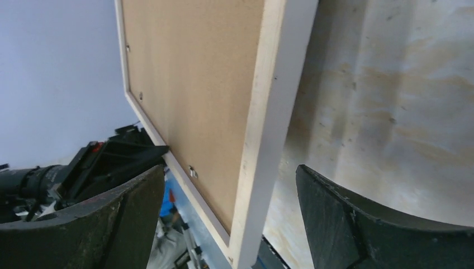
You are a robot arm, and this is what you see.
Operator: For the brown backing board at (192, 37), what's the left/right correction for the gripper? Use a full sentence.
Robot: To be in line with the brown backing board, the fingertips should slide 3.7 centimetres left.
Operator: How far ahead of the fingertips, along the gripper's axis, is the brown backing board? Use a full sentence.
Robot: The remaining forward travel before the fingers are even with the brown backing board is 12.8 centimetres.
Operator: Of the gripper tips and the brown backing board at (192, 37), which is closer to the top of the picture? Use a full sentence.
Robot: The brown backing board at (192, 37) is nearer the top of the picture than the gripper tips.
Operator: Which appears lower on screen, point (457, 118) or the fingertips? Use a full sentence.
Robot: In the image, the fingertips appear lower than point (457, 118).
